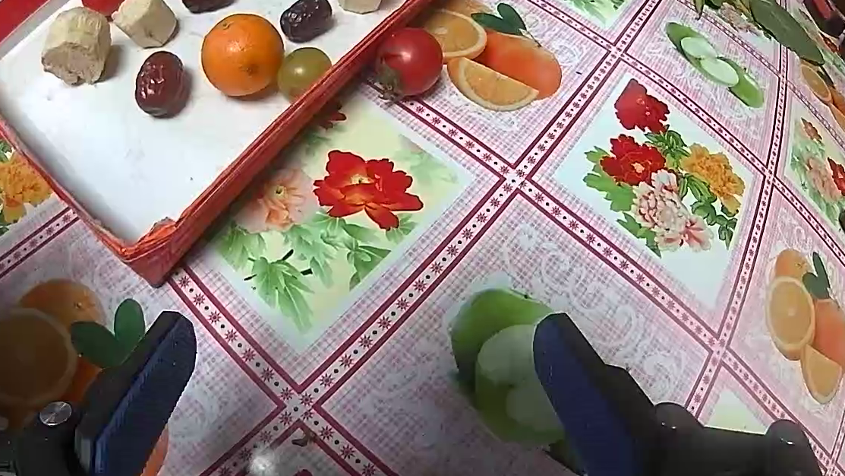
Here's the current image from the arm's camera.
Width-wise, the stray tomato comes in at 33 millimeters.
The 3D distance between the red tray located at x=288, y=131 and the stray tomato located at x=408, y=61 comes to 60 millimeters.
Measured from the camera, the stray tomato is 191 millimeters away.
